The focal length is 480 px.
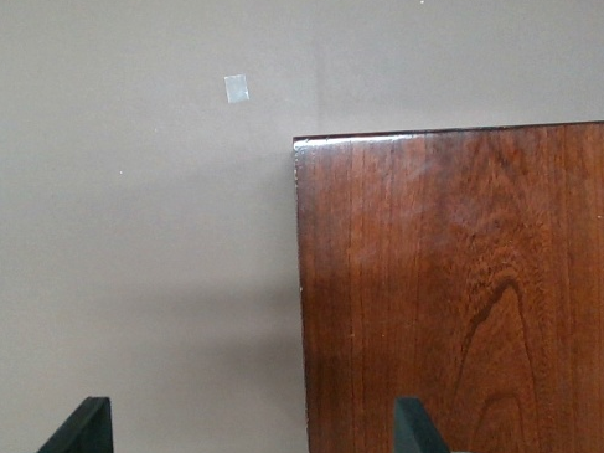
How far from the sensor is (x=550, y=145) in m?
0.36

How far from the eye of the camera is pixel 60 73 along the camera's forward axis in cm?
54.1

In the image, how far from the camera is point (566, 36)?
55.5 centimetres

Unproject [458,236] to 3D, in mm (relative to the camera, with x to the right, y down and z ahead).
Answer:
(115, 7, 361)

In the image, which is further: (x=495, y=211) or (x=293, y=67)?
(x=293, y=67)

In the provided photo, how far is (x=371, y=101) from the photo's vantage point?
1.824ft

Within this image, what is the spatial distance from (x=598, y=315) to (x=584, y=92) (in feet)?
1.01

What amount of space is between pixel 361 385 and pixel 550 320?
0.15m

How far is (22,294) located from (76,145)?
194 mm

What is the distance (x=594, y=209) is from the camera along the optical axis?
14.24 inches

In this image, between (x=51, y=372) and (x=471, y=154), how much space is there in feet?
1.77

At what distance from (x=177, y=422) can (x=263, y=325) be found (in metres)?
0.17

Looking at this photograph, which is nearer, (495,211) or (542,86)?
(495,211)

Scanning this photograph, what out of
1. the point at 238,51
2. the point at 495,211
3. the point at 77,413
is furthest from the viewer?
the point at 238,51

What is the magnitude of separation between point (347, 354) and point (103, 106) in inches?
15.66

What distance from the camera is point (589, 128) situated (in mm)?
356

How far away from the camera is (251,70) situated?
1.796 ft

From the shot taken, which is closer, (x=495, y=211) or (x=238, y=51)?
(x=495, y=211)

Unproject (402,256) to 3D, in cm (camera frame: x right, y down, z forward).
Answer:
(7.4, 2.2, 36.1)

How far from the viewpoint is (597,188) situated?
14.18 inches

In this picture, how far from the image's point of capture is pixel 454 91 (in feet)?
1.83

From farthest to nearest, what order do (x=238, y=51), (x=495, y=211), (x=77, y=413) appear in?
(x=238, y=51) → (x=495, y=211) → (x=77, y=413)

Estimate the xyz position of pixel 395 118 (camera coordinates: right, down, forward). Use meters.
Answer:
(0.106, -0.124, 0.559)
